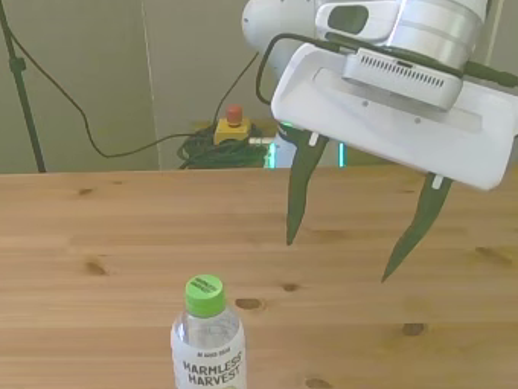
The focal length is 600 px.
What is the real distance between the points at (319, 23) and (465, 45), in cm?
11.6
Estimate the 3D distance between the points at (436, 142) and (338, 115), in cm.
8.2
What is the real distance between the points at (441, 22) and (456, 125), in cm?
8.1
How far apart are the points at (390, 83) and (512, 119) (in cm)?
9.8
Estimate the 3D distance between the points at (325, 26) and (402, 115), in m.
0.097
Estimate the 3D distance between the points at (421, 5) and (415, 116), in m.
0.086
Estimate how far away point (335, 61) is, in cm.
50.2
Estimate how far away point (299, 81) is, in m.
0.514
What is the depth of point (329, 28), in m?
0.492
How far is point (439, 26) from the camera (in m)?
0.458
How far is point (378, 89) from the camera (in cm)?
49.7
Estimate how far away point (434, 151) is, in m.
0.482
